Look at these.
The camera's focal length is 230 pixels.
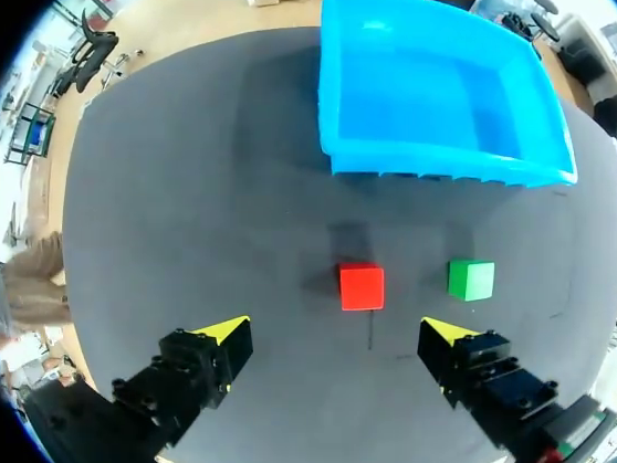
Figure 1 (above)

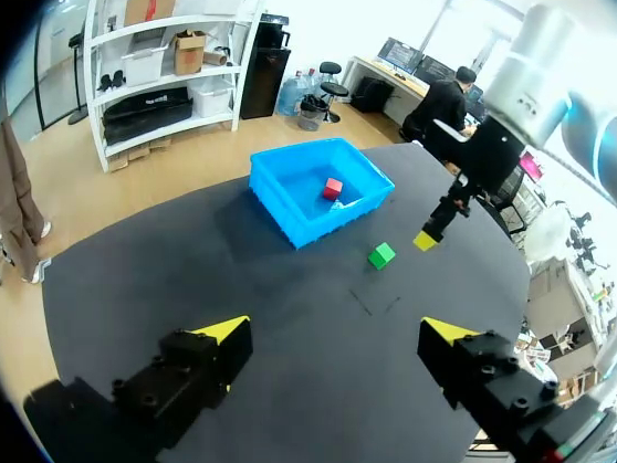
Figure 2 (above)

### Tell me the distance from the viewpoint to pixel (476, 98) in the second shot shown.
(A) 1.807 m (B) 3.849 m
A

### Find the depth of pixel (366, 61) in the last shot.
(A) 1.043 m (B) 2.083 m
B

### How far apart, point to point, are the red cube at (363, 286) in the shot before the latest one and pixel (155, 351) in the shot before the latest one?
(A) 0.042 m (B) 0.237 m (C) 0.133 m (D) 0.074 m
B

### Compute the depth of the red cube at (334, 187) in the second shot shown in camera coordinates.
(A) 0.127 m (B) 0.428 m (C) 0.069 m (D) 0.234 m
B

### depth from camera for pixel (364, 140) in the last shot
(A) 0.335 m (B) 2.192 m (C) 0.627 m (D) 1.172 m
B

